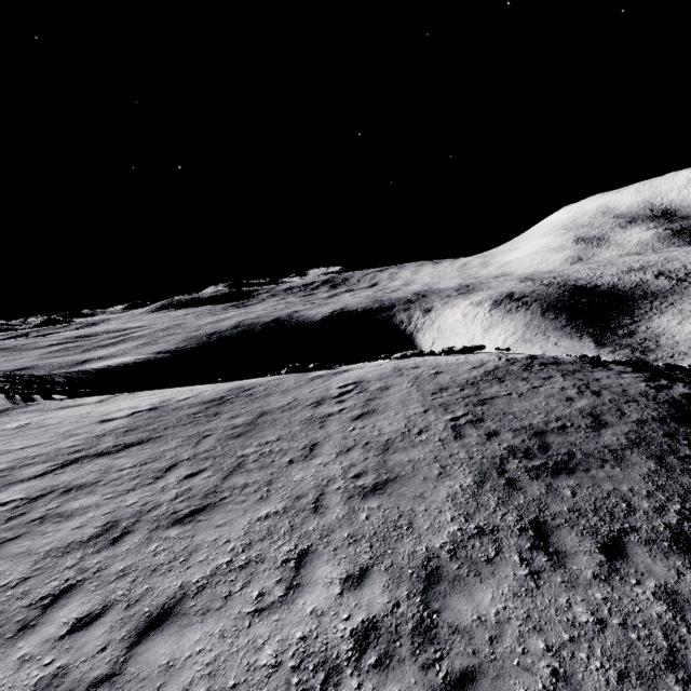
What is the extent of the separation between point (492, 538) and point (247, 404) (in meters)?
11.1

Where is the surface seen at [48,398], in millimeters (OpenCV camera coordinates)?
(-22761, 4090, 26438)

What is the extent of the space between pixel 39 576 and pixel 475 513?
8.17 meters

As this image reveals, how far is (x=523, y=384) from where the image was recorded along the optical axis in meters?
13.2

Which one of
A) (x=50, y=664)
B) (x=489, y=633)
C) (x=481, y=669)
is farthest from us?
(x=50, y=664)

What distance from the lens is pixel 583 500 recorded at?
6.66 meters

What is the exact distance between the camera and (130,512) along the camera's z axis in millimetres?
7992

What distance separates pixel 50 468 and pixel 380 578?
11.5 meters

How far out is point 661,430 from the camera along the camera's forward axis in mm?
9125

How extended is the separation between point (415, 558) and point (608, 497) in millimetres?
4139

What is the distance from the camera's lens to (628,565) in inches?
204

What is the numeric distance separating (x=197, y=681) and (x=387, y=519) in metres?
3.62

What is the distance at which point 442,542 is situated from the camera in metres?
5.91

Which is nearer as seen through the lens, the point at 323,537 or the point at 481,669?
the point at 481,669

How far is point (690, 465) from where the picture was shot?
7.54 metres

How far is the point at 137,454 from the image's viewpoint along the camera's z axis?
1118 cm

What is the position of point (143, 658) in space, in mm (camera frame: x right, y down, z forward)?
(-2701, 4170, 4609)

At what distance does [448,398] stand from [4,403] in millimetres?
31195

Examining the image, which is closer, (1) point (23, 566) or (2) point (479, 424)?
(1) point (23, 566)

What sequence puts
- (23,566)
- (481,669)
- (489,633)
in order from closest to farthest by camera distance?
(481,669)
(489,633)
(23,566)

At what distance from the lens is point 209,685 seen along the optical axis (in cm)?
418

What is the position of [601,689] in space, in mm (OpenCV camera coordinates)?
(2751, 3690, 3707)

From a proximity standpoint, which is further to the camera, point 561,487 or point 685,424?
point 685,424
